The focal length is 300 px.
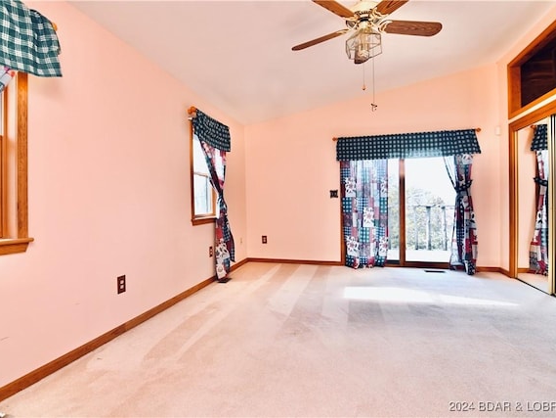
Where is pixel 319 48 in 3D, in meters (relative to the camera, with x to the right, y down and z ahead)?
(0.39, -1.53, 2.83)

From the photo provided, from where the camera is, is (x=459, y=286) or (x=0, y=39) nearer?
(x=0, y=39)

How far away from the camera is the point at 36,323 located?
1.66m

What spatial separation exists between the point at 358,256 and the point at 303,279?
103 cm

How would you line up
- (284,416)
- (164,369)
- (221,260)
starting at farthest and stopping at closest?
(221,260) → (164,369) → (284,416)

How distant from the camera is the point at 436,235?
4.28 metres

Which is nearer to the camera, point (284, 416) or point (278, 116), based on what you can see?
point (284, 416)

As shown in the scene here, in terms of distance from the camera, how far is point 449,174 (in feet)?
13.4

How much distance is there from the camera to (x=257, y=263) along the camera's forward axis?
15.4ft

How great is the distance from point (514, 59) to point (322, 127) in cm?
242

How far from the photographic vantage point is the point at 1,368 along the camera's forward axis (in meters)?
1.50

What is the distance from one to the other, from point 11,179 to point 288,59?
243 cm

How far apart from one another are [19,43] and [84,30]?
0.58m

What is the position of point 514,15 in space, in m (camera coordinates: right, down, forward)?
(2.25, -1.84, 2.84)

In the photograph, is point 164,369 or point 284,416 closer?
point 284,416

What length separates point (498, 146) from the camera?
4007mm

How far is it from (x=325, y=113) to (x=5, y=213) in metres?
3.99

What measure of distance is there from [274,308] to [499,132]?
3.75 m

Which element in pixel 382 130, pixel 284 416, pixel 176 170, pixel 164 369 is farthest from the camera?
pixel 382 130

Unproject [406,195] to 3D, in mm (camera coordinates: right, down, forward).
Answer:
(1849, -199, 4301)

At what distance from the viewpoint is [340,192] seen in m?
4.48

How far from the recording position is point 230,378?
1.69m

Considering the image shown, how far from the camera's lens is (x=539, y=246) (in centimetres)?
355
